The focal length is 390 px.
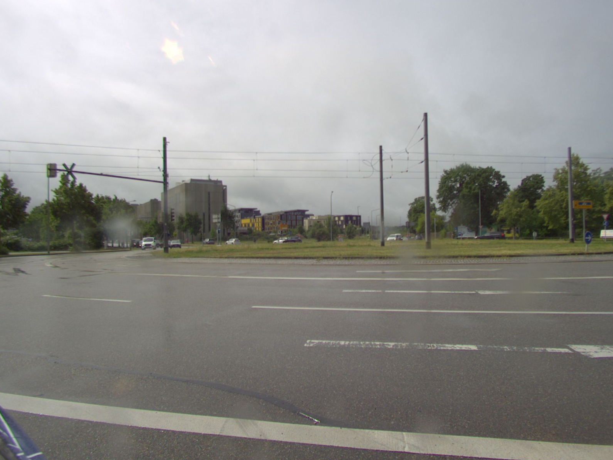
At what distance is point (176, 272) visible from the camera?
14518 mm

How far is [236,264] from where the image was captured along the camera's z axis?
56.7 ft

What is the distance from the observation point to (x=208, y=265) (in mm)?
17733

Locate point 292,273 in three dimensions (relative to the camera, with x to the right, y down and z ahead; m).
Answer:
(-0.48, 1.48, 13.45)

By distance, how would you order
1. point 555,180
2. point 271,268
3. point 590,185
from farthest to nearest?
point 555,180 → point 590,185 → point 271,268

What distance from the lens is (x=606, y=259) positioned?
15.2m

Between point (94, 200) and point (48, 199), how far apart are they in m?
7.30

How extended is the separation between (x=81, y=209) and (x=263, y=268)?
48.8 m

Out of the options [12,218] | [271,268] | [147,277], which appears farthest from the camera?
[12,218]

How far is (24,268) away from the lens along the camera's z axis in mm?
20727

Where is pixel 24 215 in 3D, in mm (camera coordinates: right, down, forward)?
(-33864, -1677, 46666)

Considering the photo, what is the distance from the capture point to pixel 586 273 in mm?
10939

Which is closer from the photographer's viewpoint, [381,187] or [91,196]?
[381,187]

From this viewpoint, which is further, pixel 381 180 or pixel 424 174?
pixel 381 180

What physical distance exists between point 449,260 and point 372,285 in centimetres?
715

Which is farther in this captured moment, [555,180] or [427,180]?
[555,180]

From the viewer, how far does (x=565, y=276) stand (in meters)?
10.7

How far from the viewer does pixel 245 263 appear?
1742 centimetres

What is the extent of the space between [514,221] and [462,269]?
2496 inches

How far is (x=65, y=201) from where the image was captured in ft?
167

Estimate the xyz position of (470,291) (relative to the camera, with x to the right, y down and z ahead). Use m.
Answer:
(3.61, 1.33, 8.50)

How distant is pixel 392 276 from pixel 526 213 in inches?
2624

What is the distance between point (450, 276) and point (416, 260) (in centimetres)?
510
